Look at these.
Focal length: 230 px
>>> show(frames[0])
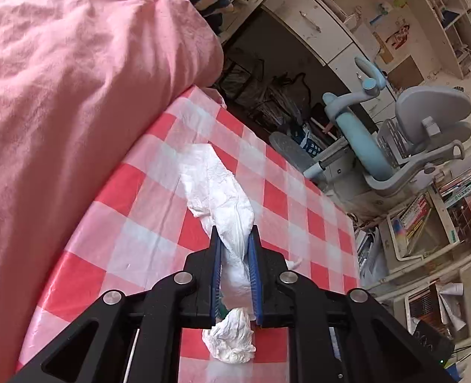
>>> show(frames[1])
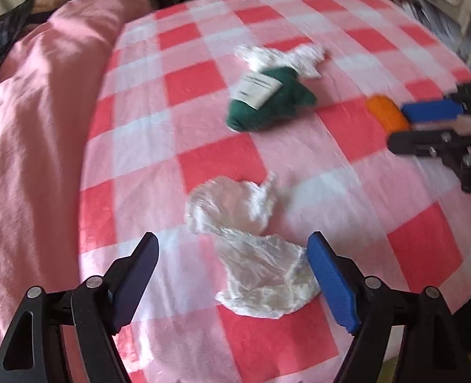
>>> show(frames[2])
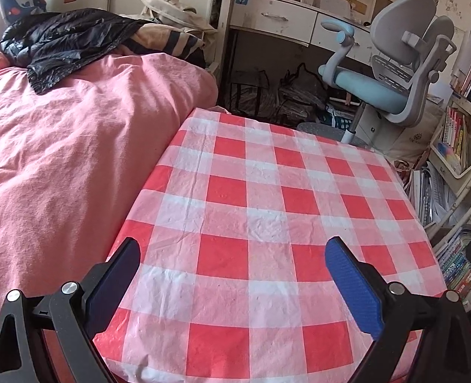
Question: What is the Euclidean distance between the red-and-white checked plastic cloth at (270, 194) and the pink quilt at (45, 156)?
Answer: roughly 33.0 centimetres

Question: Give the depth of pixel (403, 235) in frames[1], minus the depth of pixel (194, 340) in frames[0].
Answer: -6.0 centimetres

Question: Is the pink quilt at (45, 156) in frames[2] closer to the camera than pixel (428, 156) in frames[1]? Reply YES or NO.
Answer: NO

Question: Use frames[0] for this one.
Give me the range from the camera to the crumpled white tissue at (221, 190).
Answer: roughly 13.5 centimetres

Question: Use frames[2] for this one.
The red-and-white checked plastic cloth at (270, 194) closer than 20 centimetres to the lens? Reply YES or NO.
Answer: NO

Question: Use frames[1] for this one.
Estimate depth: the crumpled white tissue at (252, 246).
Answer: roughly 12.8 centimetres

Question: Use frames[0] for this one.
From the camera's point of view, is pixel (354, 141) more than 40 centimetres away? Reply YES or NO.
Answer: YES

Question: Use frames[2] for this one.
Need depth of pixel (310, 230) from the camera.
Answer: roughly 30.8 centimetres

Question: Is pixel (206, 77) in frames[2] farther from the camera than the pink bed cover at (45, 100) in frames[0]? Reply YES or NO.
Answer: YES

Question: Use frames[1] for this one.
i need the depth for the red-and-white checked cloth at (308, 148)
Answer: roughly 15.7 centimetres

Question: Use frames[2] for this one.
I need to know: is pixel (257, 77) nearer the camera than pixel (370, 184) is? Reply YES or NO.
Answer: NO

